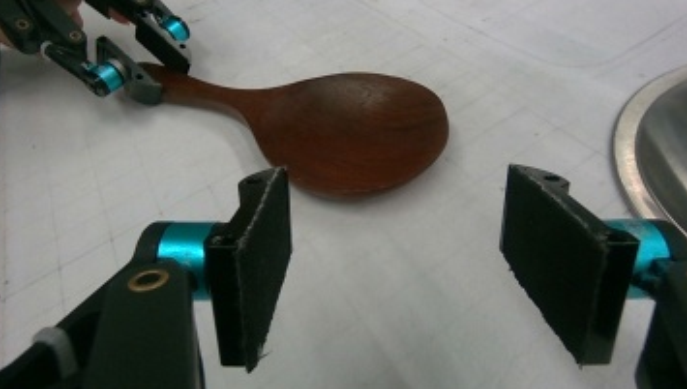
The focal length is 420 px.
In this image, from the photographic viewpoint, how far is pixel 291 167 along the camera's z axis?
187 mm

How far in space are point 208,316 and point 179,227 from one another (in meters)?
0.092

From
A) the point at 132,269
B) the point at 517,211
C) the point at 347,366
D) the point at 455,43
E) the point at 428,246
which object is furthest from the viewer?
the point at 455,43

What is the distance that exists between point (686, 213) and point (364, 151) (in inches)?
4.75

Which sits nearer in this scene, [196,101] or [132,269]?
[132,269]

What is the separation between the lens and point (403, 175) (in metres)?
0.173

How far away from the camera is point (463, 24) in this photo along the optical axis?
0.251 meters

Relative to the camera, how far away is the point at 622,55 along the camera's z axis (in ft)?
0.680

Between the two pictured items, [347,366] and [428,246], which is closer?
[347,366]

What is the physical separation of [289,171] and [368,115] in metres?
0.044

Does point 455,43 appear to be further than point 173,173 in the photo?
Yes

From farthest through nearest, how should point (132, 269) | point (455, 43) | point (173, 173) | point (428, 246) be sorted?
point (455, 43) → point (173, 173) → point (428, 246) → point (132, 269)

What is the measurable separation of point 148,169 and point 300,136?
8.7 cm

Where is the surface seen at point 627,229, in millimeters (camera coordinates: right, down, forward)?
(52, 6, 76)

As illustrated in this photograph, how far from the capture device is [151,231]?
78 mm

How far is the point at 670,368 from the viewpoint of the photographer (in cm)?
6.4

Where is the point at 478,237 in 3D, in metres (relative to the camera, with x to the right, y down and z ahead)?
(0.051, 0.016, 0.158)

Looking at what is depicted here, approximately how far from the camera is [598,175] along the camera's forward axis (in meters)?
0.165

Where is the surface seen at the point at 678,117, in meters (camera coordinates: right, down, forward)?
(0.141, -0.033, 0.171)

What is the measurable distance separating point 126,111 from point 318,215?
15.7 cm

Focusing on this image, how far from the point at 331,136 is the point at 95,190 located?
0.413 feet

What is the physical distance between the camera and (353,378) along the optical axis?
13.6 centimetres

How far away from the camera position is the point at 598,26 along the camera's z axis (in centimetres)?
22.6
